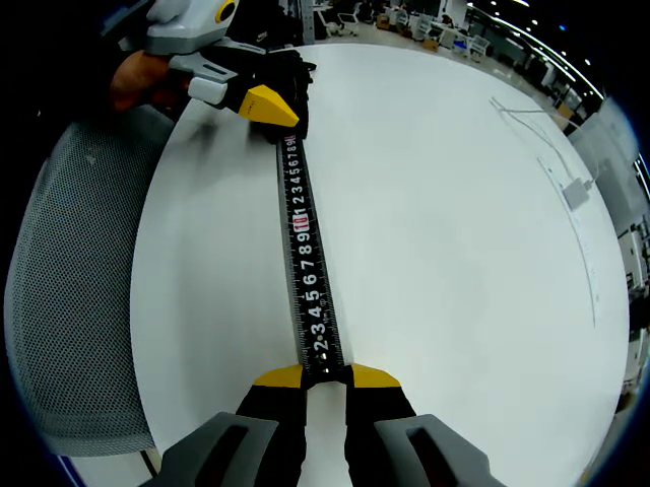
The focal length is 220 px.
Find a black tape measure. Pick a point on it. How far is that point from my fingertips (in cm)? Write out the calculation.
Where the fingertips would meet: pixel (333, 356), depth ~ 12.5 cm
Black tape measure: pixel (312, 306), depth ~ 11.4 cm
Forward = object depth - fingertip depth = 11.4 - 12.5 = -1.1 cm
Right of the fingertips ~ -1.2 cm
Down from the fingertips ~ -3.6 cm
Distance = sqrt(forward**2 + right**2 + down**2) = sqrt((-1.1)**2 + (-1.2)**2 + (-3.6)**2) = 4.0 cm
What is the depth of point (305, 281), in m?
0.119
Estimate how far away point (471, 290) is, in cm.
13.8
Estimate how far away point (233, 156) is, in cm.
18.0
